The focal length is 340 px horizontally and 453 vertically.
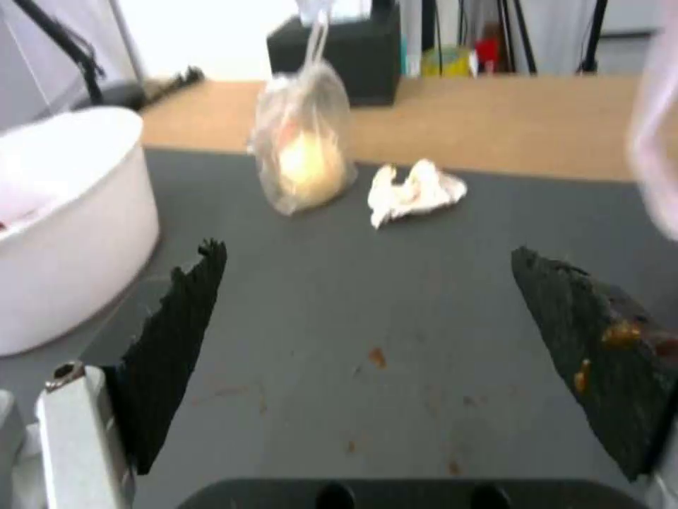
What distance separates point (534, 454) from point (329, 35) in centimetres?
47.8

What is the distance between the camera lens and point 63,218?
256 millimetres

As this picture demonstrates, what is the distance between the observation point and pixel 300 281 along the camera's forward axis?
0.30m

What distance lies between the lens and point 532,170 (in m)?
0.37

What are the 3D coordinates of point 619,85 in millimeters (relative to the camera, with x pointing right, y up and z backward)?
(393, 180, -478)

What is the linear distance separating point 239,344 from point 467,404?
0.549 ft

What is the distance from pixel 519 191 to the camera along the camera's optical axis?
0.35 m

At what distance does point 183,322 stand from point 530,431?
0.20 metres

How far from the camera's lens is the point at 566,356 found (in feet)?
0.31

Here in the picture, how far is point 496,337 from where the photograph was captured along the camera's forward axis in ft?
0.79

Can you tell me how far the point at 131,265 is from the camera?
32.3 cm

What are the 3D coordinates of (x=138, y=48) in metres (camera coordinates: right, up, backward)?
(-0.507, 0.393, -0.858)

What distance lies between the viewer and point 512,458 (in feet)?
0.63

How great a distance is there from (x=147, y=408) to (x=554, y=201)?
14.25 inches

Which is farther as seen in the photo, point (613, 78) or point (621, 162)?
point (613, 78)

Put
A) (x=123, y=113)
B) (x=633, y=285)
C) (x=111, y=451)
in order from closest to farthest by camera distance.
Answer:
(x=111, y=451)
(x=633, y=285)
(x=123, y=113)

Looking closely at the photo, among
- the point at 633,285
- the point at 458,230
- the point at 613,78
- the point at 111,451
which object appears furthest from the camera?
the point at 613,78

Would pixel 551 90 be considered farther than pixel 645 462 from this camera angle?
Yes

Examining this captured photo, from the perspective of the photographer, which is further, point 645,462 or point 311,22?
point 311,22

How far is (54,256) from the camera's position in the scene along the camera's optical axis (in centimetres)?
25.9

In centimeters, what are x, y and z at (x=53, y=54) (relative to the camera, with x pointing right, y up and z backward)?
(-79.0, 41.9, -93.9)

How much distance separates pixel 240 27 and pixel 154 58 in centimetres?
28.3

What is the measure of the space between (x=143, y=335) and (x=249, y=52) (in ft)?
2.51
